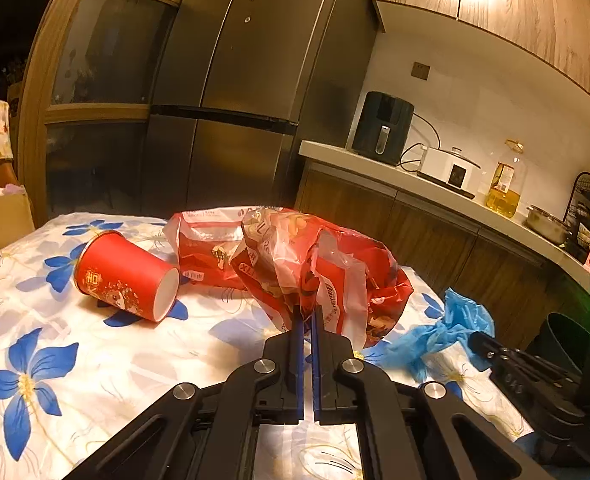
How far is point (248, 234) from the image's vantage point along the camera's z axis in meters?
0.141

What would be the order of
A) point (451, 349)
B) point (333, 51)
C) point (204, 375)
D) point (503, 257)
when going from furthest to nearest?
1. point (333, 51)
2. point (503, 257)
3. point (451, 349)
4. point (204, 375)

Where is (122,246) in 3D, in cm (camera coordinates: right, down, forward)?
(-15.3, 0.4, 19.6)

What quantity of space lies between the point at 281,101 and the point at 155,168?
630 millimetres

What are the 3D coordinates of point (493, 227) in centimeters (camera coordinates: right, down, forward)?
(60.4, -4.6, 63.8)

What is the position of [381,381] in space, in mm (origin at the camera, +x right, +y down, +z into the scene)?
(26, 43, 69)

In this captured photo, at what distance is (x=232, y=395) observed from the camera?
66mm

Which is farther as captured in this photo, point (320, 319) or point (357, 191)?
point (357, 191)

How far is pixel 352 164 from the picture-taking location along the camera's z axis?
782 millimetres

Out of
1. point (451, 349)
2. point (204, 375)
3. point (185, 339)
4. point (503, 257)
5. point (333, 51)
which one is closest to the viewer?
point (204, 375)

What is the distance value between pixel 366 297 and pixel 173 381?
0.150 m

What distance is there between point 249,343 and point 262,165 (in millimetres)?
651

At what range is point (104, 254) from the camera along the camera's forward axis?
0.182m

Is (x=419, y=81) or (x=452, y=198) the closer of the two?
(x=452, y=198)

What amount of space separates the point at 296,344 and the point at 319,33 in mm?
853

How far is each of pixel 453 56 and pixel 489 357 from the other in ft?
4.810

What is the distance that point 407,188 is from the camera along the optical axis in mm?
733

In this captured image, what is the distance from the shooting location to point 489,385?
22.0 cm

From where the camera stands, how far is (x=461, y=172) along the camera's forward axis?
2.766 feet

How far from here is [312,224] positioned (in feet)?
0.461

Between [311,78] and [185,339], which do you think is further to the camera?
[311,78]

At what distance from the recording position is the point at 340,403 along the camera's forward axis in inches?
2.61

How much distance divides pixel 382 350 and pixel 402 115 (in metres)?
1.052
